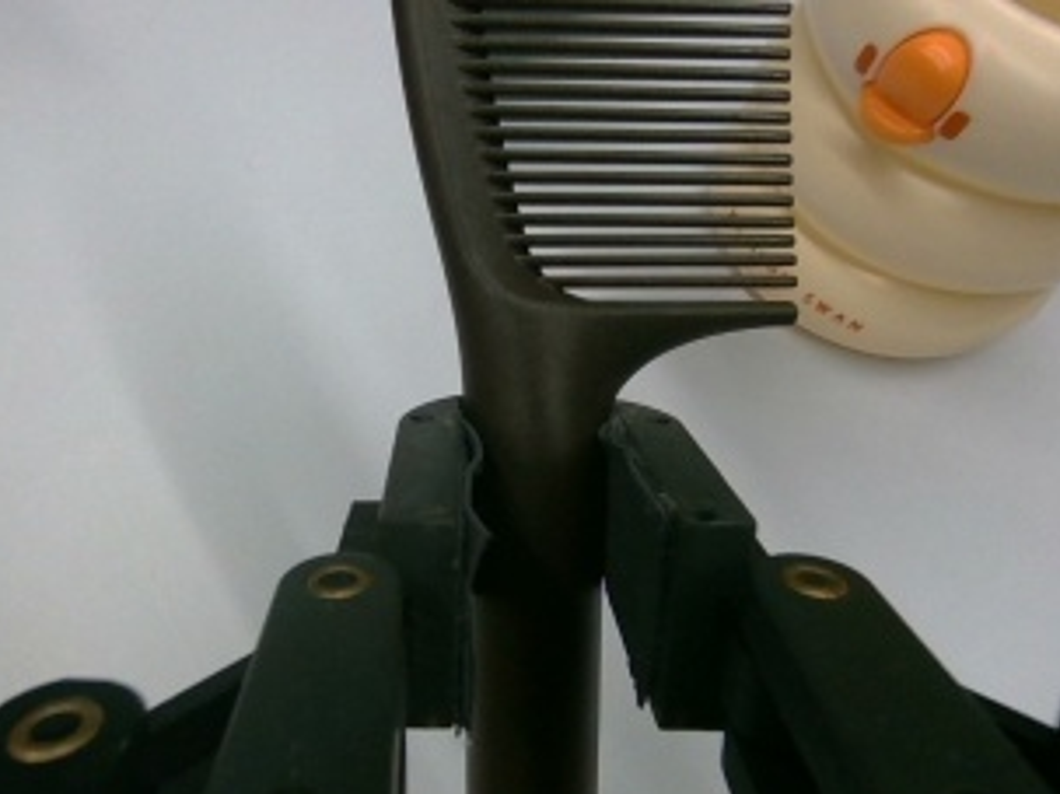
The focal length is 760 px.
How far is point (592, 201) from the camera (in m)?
0.090
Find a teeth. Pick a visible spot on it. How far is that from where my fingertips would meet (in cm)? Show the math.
Where the fingertips would meet: pixel (531, 463), depth ≈ 11.2 cm
Teeth: pixel (627, 96), depth ≈ 9.0 cm
Ahead = object depth - fingertip depth = 9.0 - 11.2 = -2.2 cm
Right of the fingertips ≈ 1.0 cm
Down from the fingertips ≈ -4.5 cm
Distance = √(ahead² + right² + down²) = √((-2.2)² + 1.0² + (-4.5)²) = 5.1 cm
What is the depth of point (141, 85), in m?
0.252
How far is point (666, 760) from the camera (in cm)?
17.5
